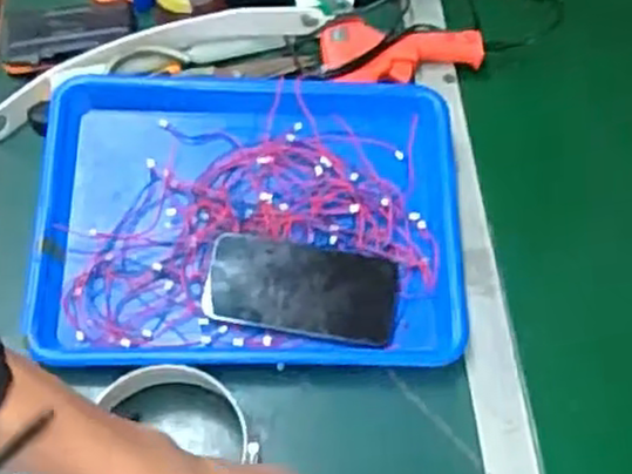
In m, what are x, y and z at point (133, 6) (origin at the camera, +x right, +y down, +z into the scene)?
(-0.172, -0.217, 0.809)

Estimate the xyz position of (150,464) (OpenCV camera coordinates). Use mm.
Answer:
(-83, 114, 432)

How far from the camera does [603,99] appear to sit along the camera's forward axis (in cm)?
83.3

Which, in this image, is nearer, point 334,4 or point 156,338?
point 156,338

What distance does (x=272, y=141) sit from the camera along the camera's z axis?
72.8cm

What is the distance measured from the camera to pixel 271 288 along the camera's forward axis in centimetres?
67.0

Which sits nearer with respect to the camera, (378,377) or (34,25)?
(378,377)

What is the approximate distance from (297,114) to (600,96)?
0.991 ft

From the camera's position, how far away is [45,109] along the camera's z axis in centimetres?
75.6

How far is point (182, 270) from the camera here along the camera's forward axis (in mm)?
683

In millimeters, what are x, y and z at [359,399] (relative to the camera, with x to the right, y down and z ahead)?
(32, 121, 648)

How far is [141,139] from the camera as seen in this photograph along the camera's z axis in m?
0.728

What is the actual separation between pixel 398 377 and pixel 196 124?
27.1cm

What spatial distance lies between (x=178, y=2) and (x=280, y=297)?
29.6 centimetres

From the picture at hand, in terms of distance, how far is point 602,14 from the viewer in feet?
2.667

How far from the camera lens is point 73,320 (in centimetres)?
66.8

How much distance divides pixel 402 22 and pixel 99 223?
341 millimetres

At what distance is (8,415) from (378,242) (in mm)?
365

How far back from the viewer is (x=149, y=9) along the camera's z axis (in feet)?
2.596

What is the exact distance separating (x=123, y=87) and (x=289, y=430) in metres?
0.321

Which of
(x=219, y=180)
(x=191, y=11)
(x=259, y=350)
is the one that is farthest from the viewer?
(x=191, y=11)

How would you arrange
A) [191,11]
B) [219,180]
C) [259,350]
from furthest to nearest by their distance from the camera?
1. [191,11]
2. [219,180]
3. [259,350]

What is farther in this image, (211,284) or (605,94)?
(605,94)
